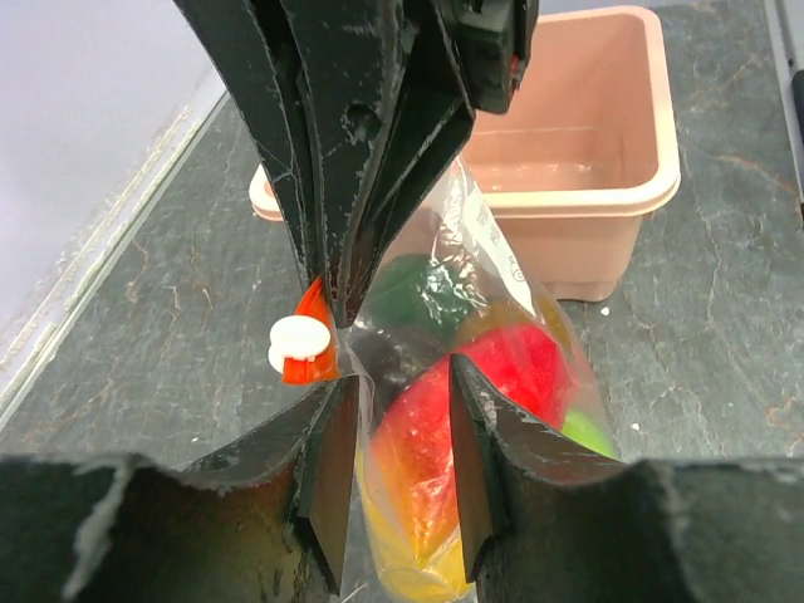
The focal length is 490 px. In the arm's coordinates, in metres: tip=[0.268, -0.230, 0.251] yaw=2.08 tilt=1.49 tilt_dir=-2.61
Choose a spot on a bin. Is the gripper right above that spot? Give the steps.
Bin: at (565, 126)
Where the gripper would land: (436, 418)
Gap right in the image ≈ 0.107 m
Gap up in the image ≈ 0.331 m
Image right, in the arm's axes = (cos(yaw), sin(yaw)) = (cos(2.08), sin(2.08)) = (-0.487, 0.873)
Image up, in the arm's axes = (-sin(yaw), cos(yaw)) = (-0.873, -0.487)
Move = gap right × image right + gap up × image up = 0.107 × (-0.487, 0.873) + 0.331 × (-0.873, -0.487) = (-0.341, -0.068) m
Goal = tip + move = (0.268, -0.230) + (-0.341, -0.068) = (-0.073, -0.298) m
Length of the move = √((-0.341)² + (-0.068)²) = 0.348 m
Lined up (within 0.02 m)? 0.348 ≥ 0.02, so no
